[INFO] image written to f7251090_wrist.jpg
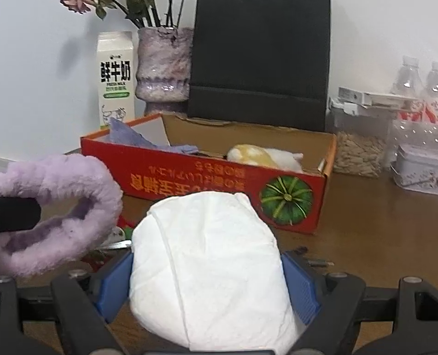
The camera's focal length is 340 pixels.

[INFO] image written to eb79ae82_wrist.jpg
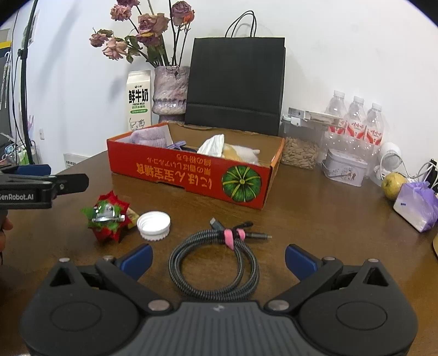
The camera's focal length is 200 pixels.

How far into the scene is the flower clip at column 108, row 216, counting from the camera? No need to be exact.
0.21m

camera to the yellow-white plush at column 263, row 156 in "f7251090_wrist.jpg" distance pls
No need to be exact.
0.45m

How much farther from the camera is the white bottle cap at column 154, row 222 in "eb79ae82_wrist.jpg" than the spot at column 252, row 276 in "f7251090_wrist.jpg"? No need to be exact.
0.10m

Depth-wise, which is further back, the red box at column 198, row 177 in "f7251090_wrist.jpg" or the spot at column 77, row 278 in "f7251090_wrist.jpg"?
the red box at column 198, row 177 in "f7251090_wrist.jpg"

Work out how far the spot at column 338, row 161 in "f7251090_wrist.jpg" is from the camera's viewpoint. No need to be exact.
0.57m

